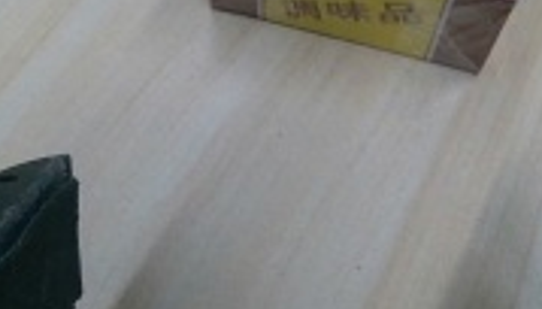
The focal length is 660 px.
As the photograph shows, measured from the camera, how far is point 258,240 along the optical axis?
0.120m

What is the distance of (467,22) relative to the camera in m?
0.124

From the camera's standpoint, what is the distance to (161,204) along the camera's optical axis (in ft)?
0.402

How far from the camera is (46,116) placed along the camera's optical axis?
5.15 inches

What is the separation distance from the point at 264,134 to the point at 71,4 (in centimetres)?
5.3

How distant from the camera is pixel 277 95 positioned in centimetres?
13.3

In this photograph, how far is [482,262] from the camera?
118mm

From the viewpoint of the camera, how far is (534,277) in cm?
11.7

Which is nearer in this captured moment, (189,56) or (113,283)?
(113,283)

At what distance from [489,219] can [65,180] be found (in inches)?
3.00

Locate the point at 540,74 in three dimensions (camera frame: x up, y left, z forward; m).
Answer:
(0.017, -0.056, 0.136)

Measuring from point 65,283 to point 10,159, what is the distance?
4.7 centimetres

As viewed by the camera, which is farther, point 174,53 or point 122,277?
point 174,53

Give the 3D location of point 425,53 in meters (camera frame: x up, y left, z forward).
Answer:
(0.021, -0.032, 0.135)

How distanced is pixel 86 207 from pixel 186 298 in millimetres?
26

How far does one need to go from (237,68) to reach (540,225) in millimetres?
66

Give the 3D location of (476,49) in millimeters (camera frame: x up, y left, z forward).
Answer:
(21, -41, 130)

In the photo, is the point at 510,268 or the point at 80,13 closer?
the point at 510,268

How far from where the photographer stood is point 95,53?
0.451 feet

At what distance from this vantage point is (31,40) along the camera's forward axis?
139mm
